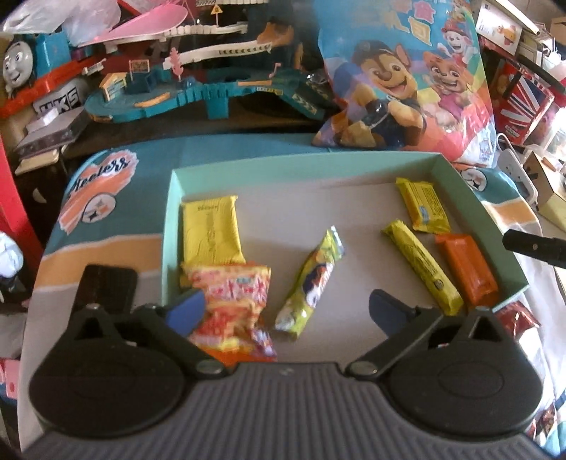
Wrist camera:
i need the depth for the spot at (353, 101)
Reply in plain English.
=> About 362 millimeters.
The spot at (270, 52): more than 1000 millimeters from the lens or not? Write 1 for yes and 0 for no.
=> 0
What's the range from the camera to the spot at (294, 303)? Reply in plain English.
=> Approximately 217 millimeters.
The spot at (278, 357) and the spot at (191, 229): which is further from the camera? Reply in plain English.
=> the spot at (191, 229)
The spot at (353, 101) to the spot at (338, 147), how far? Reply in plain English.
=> approx 79 millimeters
